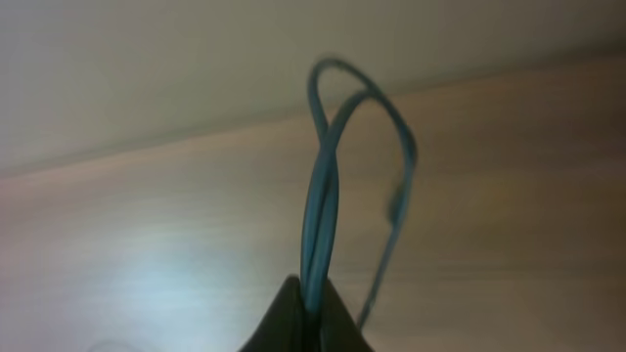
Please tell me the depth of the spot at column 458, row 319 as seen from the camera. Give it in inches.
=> I'd say 12.0 in.
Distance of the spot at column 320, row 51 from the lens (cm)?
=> Roughly 38.0 cm.
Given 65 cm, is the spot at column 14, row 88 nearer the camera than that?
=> Yep
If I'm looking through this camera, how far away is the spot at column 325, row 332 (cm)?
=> That's 6.1 cm.
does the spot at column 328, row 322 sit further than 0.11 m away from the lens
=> Nope
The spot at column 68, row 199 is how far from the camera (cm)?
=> Looks like 51.3 cm.
